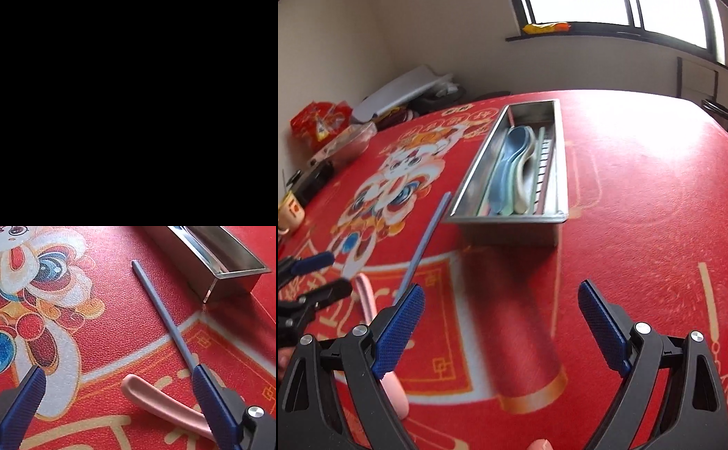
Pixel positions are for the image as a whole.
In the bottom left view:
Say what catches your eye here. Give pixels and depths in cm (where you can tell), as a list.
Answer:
- pink spoon (156,407): 14.4 cm
- red printed cloth (2,268): 20.2 cm
- long steel tray (211,248)
- blue-grey chopstick (163,316): 19.7 cm

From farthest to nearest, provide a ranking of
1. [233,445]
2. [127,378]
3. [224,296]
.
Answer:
[224,296] > [127,378] > [233,445]

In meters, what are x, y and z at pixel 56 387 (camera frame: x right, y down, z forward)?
(-0.055, 0.035, 0.146)

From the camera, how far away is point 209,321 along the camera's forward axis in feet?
0.693

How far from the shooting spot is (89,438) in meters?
0.131

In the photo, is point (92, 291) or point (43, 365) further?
point (92, 291)

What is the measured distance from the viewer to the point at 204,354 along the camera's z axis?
0.187 meters

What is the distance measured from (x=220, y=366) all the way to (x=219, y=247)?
7.20 inches

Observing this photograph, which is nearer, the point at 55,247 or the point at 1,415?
the point at 1,415

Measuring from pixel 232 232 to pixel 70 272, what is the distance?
31.1cm

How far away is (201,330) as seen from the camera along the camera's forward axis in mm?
202

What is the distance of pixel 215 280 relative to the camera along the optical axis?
0.197m

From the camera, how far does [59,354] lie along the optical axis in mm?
162

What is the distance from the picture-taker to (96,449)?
12.8cm

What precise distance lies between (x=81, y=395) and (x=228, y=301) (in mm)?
182

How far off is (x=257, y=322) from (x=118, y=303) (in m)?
0.152

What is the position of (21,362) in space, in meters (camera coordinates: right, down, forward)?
(-0.085, 0.020, 0.151)

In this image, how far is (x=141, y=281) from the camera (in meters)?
0.223
